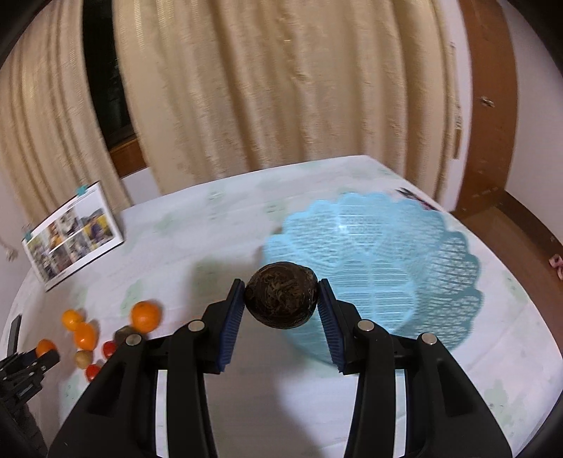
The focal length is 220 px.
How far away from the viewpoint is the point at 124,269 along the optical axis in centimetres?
30.1

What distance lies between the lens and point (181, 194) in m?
0.437

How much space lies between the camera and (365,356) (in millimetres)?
60

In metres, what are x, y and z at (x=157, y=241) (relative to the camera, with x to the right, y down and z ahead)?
(-0.221, 0.018, 0.349)

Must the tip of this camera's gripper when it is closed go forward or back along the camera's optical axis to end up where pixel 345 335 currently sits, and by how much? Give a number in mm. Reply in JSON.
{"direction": "back", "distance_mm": 59}

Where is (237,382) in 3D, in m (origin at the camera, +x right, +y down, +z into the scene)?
(-0.037, 0.134, 0.155)

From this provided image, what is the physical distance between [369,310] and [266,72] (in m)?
0.686

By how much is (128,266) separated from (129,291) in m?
0.063

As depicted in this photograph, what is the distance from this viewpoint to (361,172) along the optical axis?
429 mm

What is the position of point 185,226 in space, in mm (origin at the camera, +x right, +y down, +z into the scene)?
(-171, -9, 370)

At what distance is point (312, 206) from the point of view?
0.825ft

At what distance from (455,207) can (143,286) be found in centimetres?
170.2

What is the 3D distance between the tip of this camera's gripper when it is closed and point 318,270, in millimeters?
117

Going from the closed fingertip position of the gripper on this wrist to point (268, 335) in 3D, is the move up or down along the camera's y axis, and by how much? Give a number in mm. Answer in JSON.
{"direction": "down", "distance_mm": 64}

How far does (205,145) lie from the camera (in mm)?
545

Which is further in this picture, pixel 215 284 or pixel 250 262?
pixel 250 262

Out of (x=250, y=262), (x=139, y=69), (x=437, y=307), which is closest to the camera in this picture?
(x=437, y=307)

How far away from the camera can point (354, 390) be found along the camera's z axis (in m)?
0.134

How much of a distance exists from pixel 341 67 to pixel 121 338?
0.853m

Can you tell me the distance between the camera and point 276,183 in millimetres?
437

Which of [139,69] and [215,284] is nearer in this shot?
[215,284]

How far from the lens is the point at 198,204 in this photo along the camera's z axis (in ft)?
1.384

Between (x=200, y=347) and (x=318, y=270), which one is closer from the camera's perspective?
(x=200, y=347)

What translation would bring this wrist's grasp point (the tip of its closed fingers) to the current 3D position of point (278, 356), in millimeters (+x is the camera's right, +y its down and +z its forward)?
(-2, 77, 43)

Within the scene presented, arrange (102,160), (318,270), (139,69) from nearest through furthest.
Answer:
(318,270)
(139,69)
(102,160)

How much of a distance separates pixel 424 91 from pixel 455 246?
28.75 inches

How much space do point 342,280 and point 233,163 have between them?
0.603m
